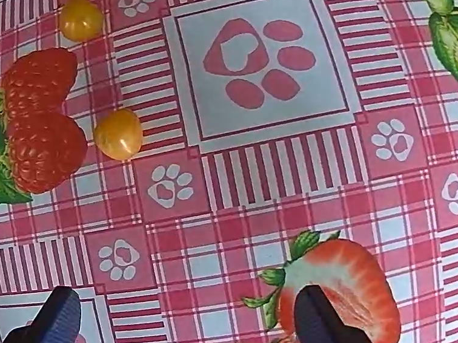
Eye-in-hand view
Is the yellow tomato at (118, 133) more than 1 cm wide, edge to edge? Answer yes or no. Yes.
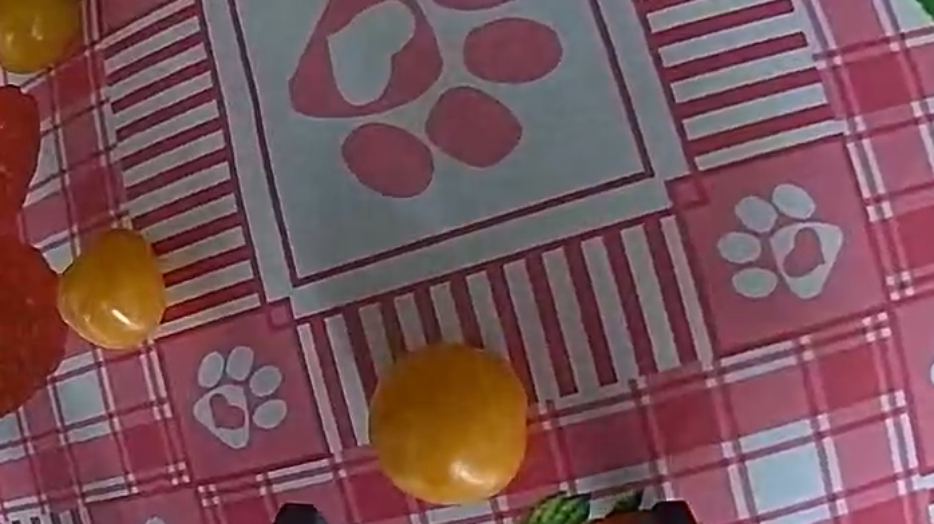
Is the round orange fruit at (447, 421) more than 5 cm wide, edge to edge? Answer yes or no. No.
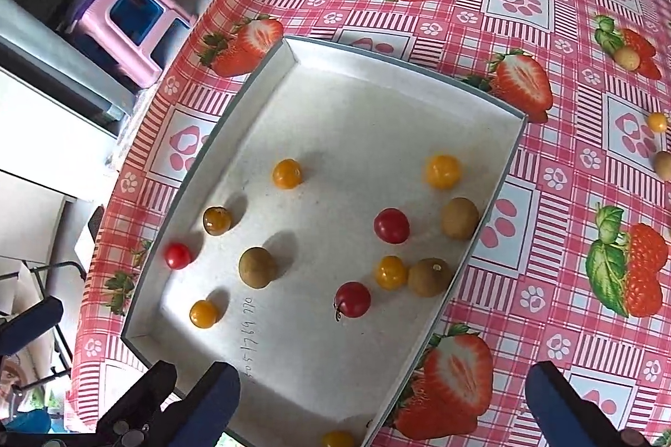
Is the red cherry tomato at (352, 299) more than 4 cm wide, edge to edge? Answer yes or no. No.
